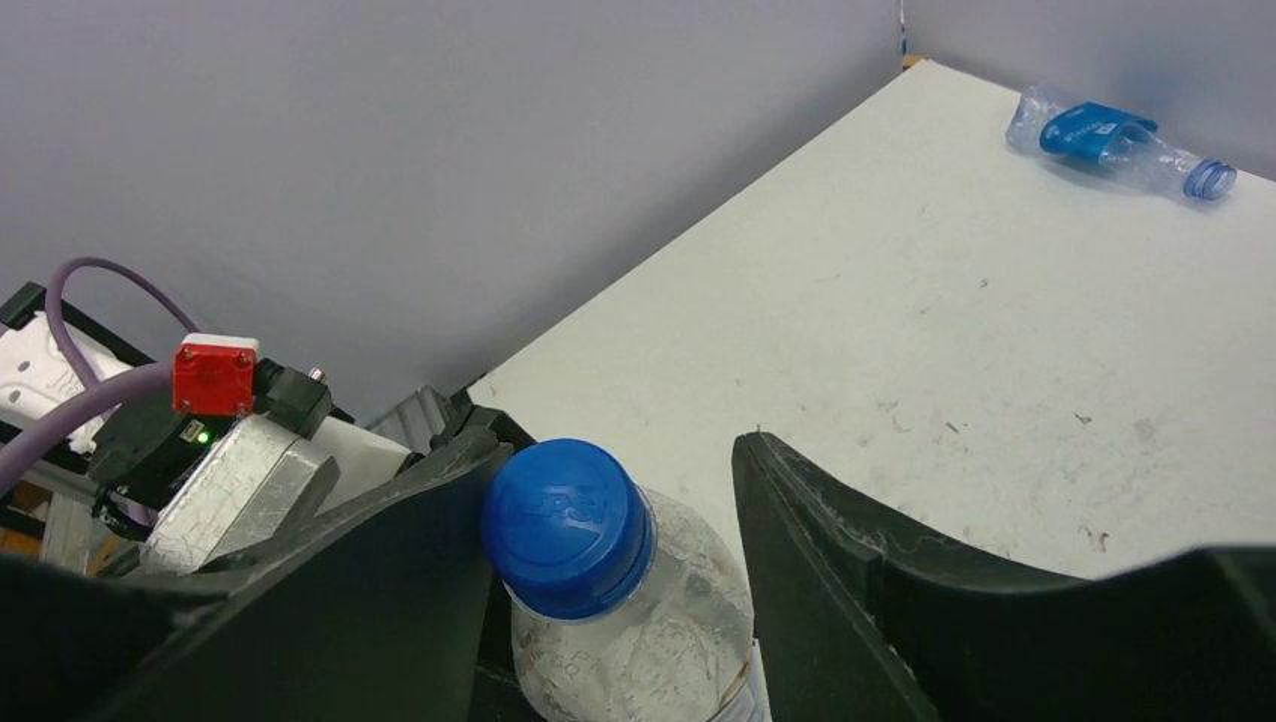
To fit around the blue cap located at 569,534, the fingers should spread 2.8 centimeters.
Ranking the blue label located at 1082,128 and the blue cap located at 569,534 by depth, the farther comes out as the blue label.
